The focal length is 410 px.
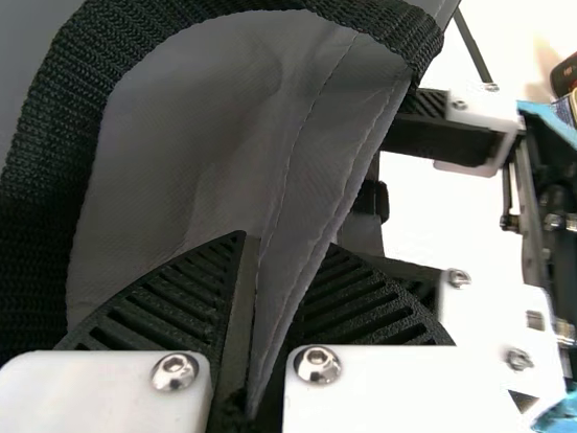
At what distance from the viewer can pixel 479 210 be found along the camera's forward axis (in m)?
0.425

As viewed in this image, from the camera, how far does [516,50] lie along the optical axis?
19.67 inches

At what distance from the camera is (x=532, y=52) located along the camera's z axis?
510mm

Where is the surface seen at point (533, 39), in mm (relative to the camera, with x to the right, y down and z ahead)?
(322, -232, 516)

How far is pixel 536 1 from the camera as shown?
21.01 inches

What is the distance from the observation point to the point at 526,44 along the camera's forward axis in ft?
1.669

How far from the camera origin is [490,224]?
42.7 cm

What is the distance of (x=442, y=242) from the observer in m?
0.398

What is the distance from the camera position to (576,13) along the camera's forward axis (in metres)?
0.563

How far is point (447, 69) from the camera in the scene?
17.63 inches

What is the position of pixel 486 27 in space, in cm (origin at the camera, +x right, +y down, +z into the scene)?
(24.4, -23.2, 48.6)

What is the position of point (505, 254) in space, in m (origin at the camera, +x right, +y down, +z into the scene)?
(0.231, 0.041, 0.427)

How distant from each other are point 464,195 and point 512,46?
0.752 ft
